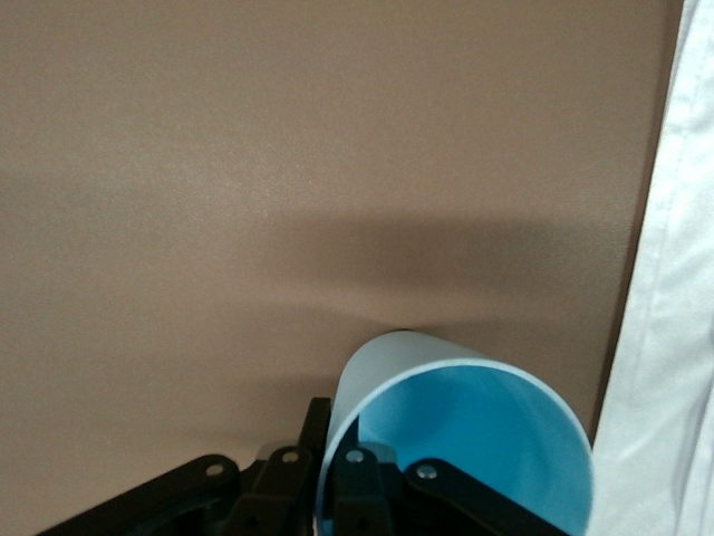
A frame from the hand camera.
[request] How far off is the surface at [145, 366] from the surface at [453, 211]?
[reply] That's roughly 15.4 centimetres.
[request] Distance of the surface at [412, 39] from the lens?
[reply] The depth is 17.8 centimetres.
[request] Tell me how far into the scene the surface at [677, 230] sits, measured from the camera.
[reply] Roughly 18.5 centimetres from the viewpoint.
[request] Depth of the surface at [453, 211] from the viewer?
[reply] Estimated at 18.6 centimetres.
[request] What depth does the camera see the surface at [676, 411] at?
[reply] I'd say 19.4 centimetres.
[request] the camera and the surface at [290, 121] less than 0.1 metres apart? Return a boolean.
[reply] false
